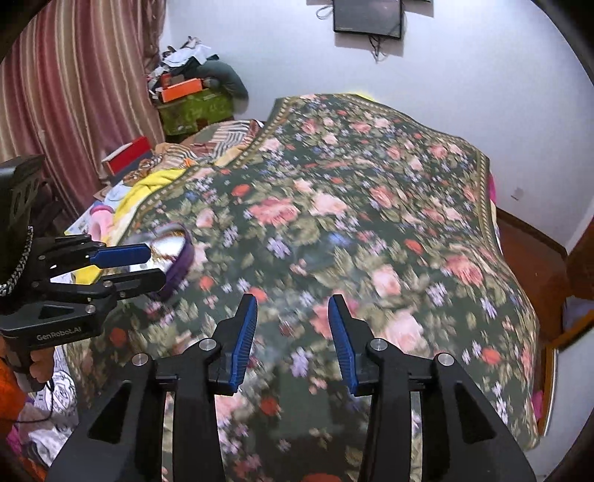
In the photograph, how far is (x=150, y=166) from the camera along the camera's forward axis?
2.621 feet

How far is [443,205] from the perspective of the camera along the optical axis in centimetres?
47.3

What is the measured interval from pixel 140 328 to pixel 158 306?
36mm

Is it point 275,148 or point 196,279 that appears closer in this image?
point 196,279

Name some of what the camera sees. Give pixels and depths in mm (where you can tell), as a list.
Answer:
- box (174,252): 256 mm
- striped curtain (74,93)

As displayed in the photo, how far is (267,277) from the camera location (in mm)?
256

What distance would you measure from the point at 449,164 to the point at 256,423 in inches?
29.10

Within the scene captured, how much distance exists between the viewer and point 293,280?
0.249 metres

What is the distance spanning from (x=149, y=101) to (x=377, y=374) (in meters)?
1.994

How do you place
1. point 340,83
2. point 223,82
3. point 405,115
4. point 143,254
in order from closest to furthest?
point 143,254 < point 405,115 < point 340,83 < point 223,82

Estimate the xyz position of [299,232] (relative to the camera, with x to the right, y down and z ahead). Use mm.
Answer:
(12, -15, 273)

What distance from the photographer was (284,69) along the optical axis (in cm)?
122.1

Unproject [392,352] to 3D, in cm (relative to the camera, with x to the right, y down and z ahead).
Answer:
(3.7, 3.9, 7.0)

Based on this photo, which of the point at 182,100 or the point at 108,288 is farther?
the point at 182,100

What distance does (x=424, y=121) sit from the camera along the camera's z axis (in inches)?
42.31

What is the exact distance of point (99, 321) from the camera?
0.313 feet

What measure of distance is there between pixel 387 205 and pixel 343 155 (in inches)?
9.72

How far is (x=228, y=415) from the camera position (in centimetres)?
15.6
